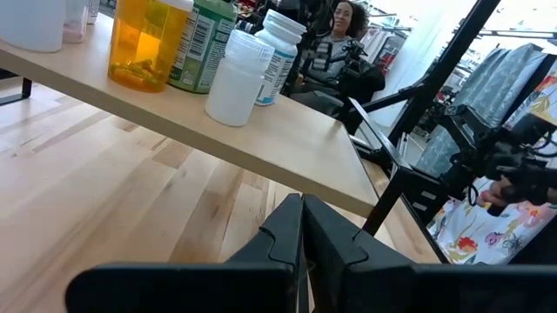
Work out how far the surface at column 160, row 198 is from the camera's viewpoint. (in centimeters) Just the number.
32.9
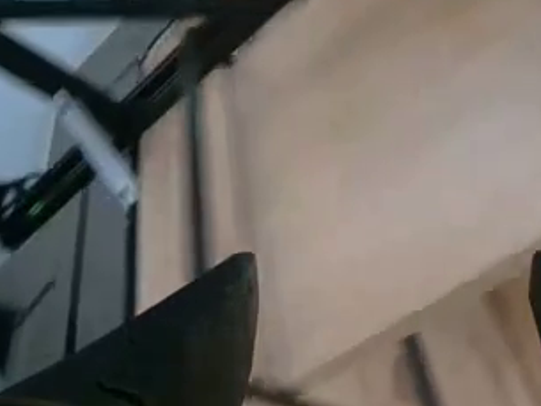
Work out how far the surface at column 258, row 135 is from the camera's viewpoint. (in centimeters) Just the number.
28.0
